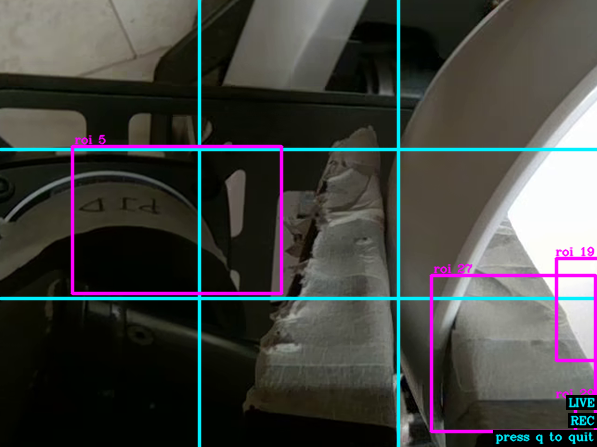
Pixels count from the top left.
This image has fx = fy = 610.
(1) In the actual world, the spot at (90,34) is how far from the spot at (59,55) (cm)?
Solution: Around 3.9 centimeters.
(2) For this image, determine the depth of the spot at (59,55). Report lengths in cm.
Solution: Around 65.2 centimeters.
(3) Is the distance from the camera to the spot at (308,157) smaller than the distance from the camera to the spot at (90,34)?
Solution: Yes.
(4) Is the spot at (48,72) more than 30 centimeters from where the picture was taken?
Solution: Yes.
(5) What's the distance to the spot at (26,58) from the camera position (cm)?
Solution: Around 64.6 centimeters.
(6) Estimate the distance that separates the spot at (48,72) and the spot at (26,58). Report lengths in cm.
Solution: Around 2.3 centimeters.
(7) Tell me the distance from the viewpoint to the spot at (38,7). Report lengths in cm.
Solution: Around 62.2 centimeters.
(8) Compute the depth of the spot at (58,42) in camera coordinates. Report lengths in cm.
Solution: Around 64.4 centimeters.
